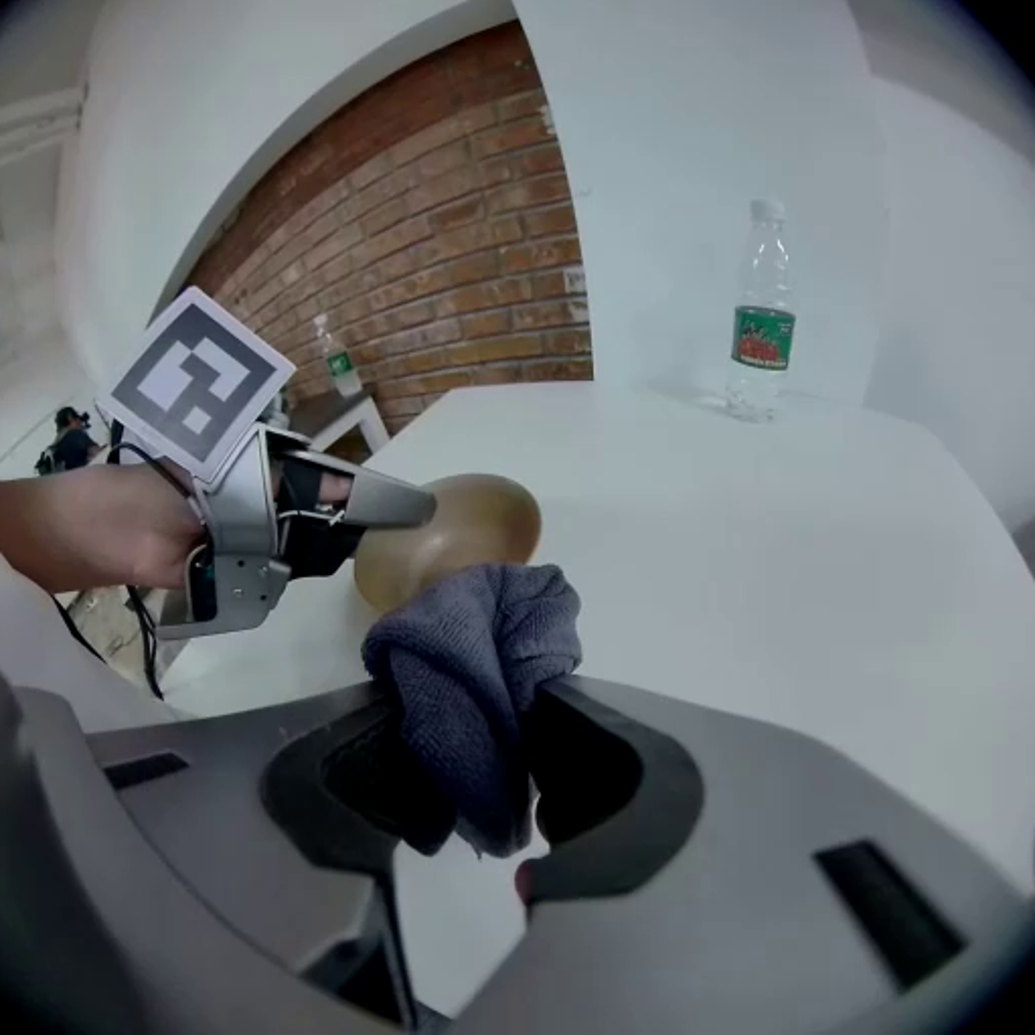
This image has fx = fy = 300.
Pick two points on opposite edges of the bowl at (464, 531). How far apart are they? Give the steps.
Real span ≈ 12.0 cm
Edges: (353, 568), (535, 501)
Span in pixels = √((535 − 353)² + (568 − 501)²) = 194 px
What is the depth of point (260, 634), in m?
0.212
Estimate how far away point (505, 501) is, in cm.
20.3
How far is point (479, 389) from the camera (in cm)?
48.9
